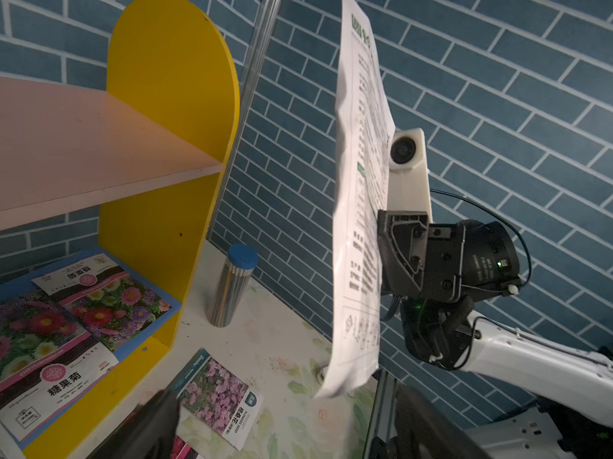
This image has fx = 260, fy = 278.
nearest pick (the point at column 540, row 226, the point at column 63, row 355)	the point at column 63, row 355
nearest pick (the point at column 459, row 347, the point at column 397, row 53)	the point at column 459, row 347
spatial distance the point at column 485, row 184 to the point at column 540, row 226	12.8 cm
sensor-to-point at column 523, row 131 distance	54.1 cm
the point at column 485, row 184 camera range	58.3 cm
